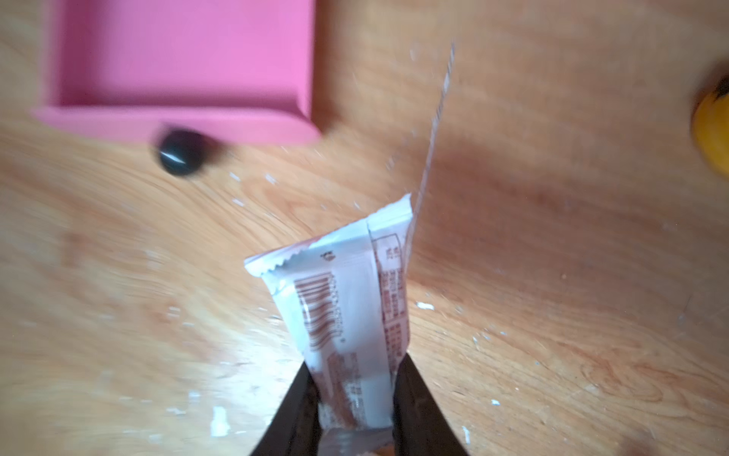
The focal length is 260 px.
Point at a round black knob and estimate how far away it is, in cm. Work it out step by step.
Position in the image: (183, 146)
Endpoints: (177, 175), (186, 130)
Size in pixels = sqrt((186 - 177)**2 + (175 - 130)**2) = 46 px
Physical size ~ 2.8 cm
Depth = focal length * physical size / size in pixels = 260 * 2.8 / 46 = 15.8 cm
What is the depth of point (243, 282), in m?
0.183
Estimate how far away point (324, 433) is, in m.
0.078
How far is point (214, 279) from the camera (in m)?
0.185
